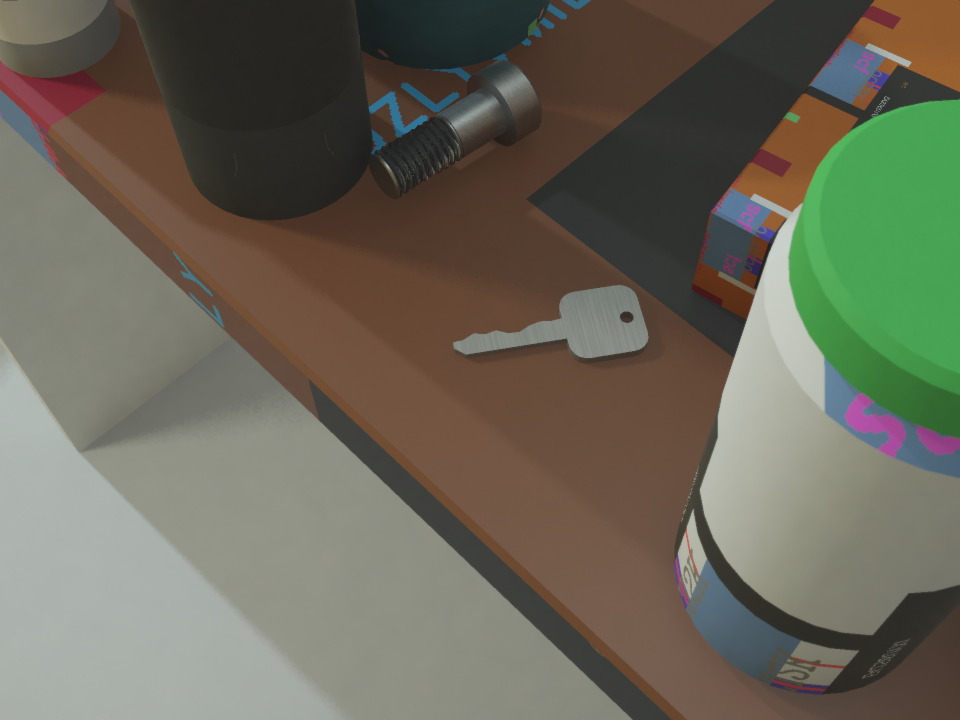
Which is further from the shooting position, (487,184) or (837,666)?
(487,184)

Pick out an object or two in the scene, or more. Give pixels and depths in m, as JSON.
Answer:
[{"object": "key", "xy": [576, 327], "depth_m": 0.334}]

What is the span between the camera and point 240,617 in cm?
100.3

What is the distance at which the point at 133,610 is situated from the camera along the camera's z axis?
1007 mm

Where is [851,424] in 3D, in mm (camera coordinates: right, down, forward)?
(58, 10, 181)

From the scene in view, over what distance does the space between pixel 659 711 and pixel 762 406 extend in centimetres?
11.4

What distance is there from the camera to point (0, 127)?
79.0cm

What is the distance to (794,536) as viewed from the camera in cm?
21.5

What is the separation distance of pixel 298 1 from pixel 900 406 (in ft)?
0.625

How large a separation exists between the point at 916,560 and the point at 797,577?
28 millimetres

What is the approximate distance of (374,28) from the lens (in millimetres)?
376

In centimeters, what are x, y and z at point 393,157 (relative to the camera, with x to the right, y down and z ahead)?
(-2.6, -6.1, 34.8)

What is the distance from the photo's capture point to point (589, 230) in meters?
0.356

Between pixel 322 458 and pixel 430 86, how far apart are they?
72.8 cm

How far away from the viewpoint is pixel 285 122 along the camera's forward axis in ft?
1.067

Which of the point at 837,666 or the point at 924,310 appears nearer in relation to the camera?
the point at 924,310

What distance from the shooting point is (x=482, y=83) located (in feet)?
1.180

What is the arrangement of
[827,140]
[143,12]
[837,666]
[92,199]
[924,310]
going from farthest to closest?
[92,199] > [827,140] > [143,12] > [837,666] > [924,310]
